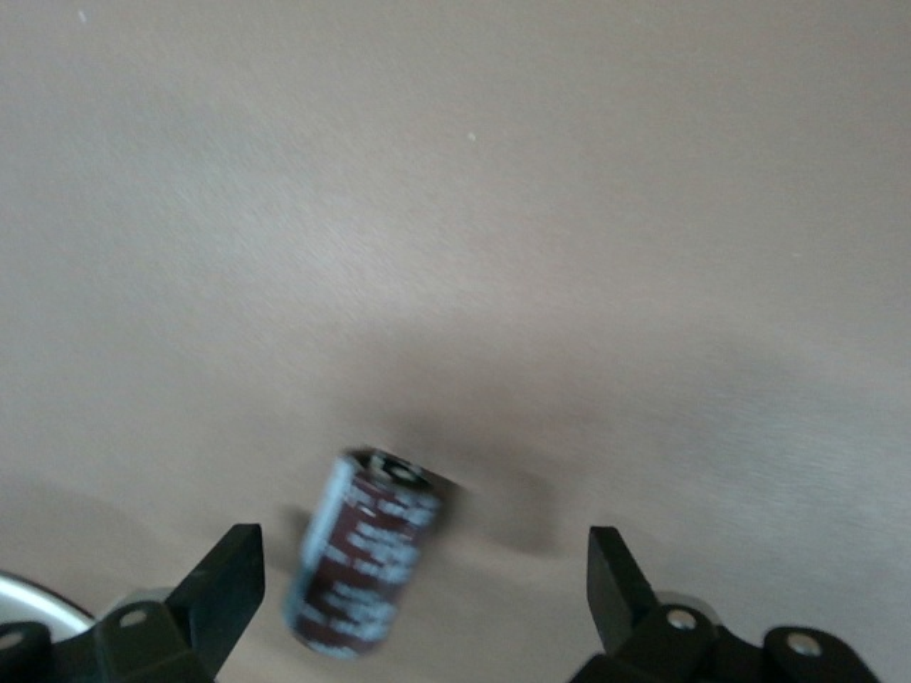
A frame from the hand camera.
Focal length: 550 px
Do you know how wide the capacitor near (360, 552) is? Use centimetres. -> about 2.8 cm
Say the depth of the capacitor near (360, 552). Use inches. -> about 5.4 in
